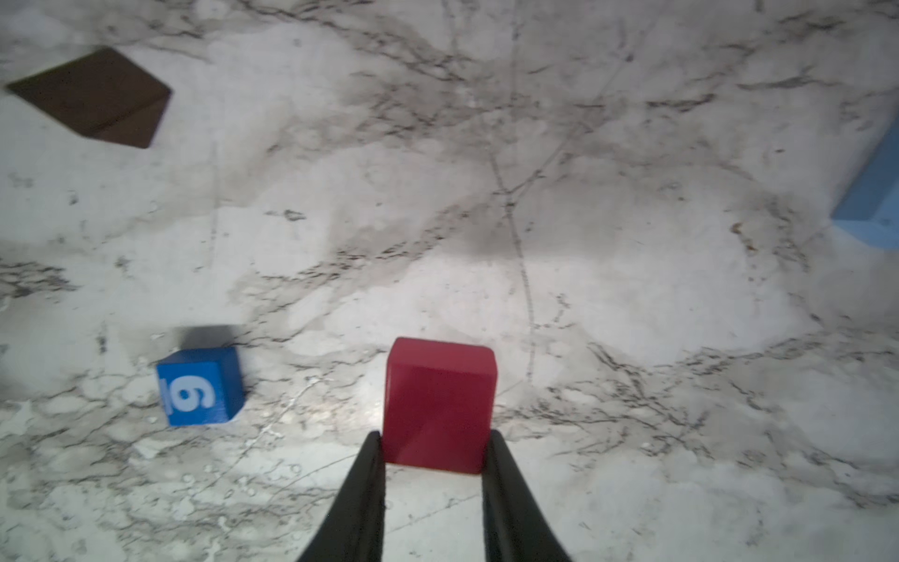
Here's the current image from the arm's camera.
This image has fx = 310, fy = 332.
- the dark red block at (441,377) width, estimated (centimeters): 3
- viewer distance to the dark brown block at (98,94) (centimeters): 12
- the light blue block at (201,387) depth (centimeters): 14
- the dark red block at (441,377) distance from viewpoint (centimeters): 8
